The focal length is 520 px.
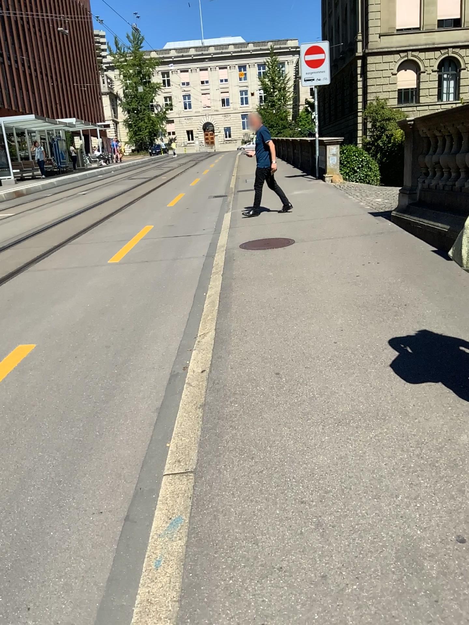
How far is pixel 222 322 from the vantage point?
13.3ft

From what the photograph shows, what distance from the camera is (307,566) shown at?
174 cm

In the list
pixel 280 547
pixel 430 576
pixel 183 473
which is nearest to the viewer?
pixel 430 576

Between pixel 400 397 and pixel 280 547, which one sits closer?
pixel 280 547

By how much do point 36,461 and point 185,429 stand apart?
0.78m

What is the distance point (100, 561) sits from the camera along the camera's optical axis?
197cm

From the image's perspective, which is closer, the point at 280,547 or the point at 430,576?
the point at 430,576

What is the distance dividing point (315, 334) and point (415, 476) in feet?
5.39

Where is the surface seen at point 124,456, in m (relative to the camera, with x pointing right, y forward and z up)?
(-0.56, 2.62, -0.73)

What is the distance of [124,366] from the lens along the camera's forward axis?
12.2 ft

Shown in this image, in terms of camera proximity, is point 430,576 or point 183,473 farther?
point 183,473

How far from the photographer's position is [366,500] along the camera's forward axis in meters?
2.01

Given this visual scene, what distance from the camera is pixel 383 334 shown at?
3.58 metres

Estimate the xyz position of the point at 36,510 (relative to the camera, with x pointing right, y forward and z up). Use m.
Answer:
(-0.88, 2.30, -0.88)

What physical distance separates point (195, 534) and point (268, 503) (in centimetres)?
31

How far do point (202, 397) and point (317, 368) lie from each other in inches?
28.4

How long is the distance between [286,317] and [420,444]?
1842mm

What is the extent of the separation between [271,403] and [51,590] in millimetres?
1365

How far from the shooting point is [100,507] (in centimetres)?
227

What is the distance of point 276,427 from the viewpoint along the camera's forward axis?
8.43 feet

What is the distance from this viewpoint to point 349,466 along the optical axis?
221 centimetres

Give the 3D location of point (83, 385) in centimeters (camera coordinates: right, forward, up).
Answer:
(-102, 347, -50)

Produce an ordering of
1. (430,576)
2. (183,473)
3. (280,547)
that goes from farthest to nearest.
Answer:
(183,473) > (280,547) > (430,576)
